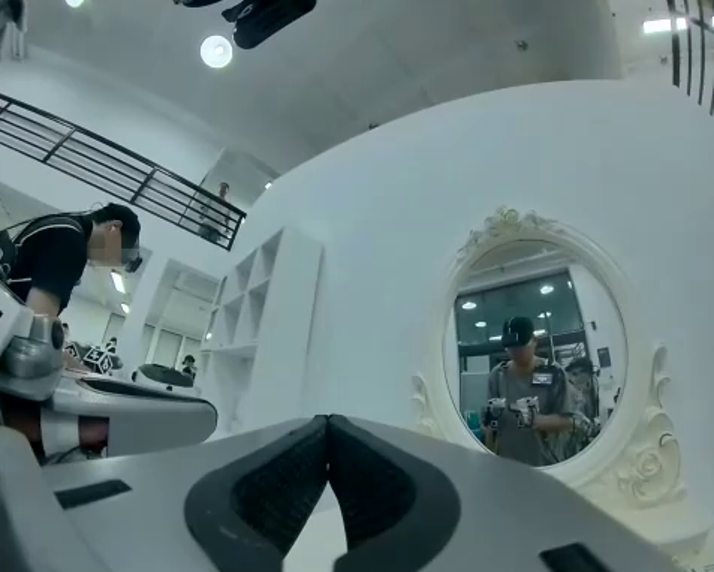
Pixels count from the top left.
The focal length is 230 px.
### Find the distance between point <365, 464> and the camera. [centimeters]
Around 7.5 centimeters.

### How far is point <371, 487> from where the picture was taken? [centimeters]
6.9 centimeters, roughly.

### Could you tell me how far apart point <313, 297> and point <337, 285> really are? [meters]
About 0.151 meters, straight-line.

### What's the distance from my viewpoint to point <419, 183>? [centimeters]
It's 93.5 centimeters away.

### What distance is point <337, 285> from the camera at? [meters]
Estimated at 1.023 meters.

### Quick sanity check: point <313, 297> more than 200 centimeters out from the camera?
No.

